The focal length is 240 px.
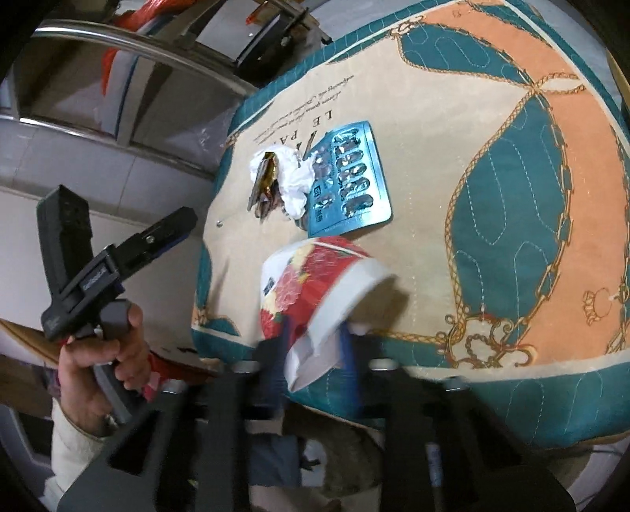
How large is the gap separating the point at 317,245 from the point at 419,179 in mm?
75

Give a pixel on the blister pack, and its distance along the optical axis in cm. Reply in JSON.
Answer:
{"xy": [349, 185], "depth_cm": 16.3}

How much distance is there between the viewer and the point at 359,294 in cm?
10.6

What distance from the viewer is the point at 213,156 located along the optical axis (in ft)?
2.046

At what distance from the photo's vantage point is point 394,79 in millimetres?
157

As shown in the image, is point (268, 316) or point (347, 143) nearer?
point (268, 316)

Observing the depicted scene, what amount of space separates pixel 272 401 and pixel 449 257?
107mm

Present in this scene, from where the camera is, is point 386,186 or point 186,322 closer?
point 386,186

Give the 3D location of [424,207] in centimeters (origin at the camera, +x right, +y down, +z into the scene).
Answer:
(6.3, -3.1, 12.9)

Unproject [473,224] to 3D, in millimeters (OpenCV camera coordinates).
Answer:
(83, -19, 107)

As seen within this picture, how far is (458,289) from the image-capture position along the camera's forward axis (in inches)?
4.23

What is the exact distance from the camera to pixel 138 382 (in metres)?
0.161

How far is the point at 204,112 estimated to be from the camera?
0.643 metres

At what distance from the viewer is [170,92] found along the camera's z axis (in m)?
0.544

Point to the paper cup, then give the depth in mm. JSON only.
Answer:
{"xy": [315, 284], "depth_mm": 124}

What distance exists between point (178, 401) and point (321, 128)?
9.25 inches

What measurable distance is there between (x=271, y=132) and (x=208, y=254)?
191 millimetres

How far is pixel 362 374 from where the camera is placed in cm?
7.9

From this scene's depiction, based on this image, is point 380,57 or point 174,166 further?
point 174,166
